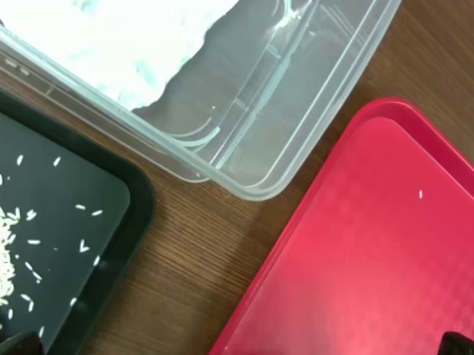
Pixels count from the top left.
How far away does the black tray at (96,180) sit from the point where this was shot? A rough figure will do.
Roughly 0.26 m.
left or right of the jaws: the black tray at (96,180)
Left.
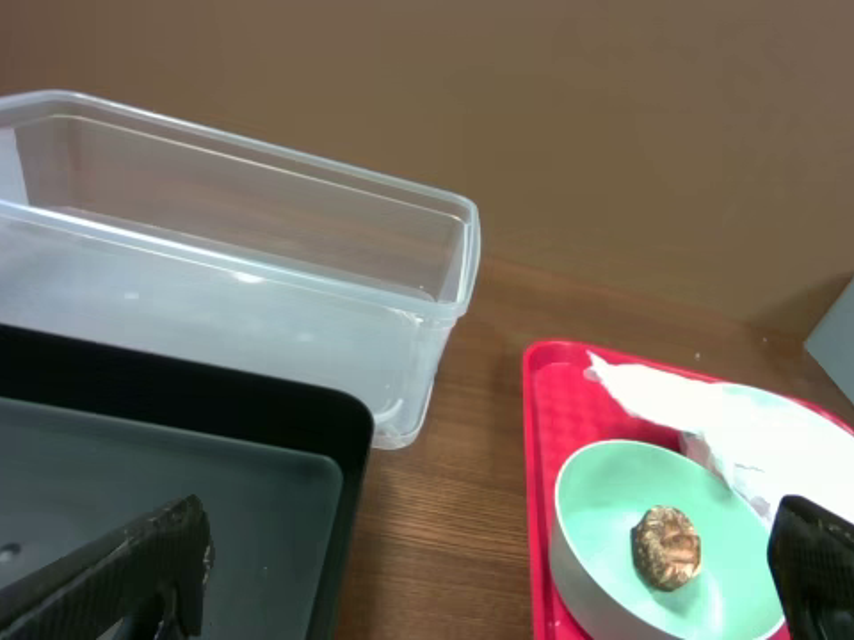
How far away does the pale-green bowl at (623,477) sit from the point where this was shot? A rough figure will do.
Roughly 0.33 m.
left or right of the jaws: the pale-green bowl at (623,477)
Right.
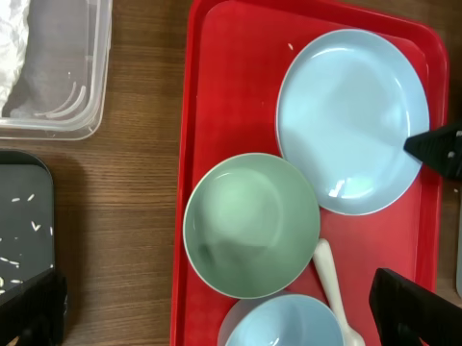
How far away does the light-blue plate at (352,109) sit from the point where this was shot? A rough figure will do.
Roughly 0.33 m.
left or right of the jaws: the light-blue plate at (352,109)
Right.
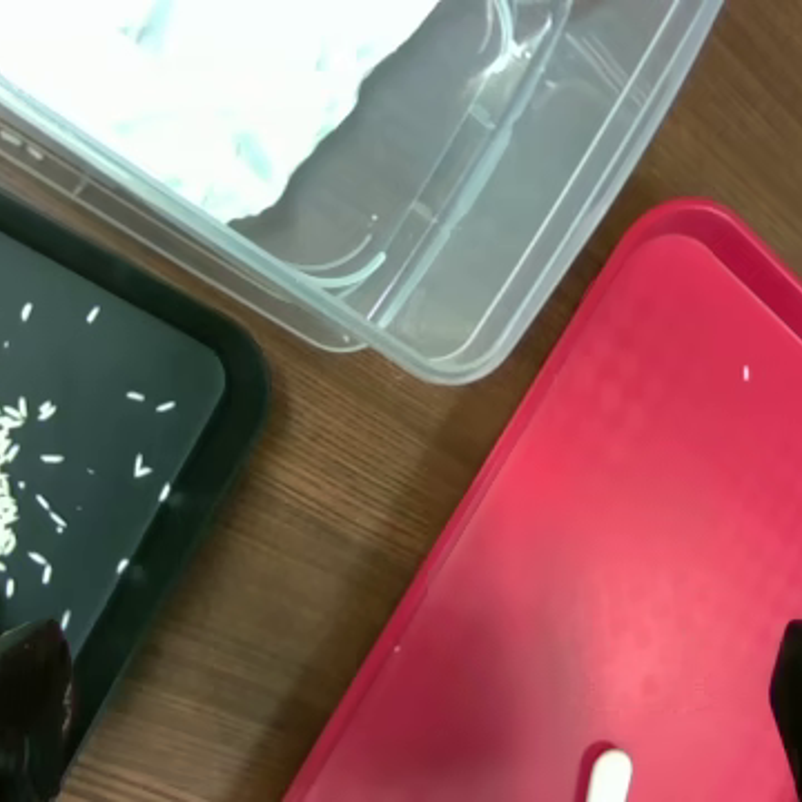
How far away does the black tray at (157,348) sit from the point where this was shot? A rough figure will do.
Roughly 0.26 m.
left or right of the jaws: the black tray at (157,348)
Left.
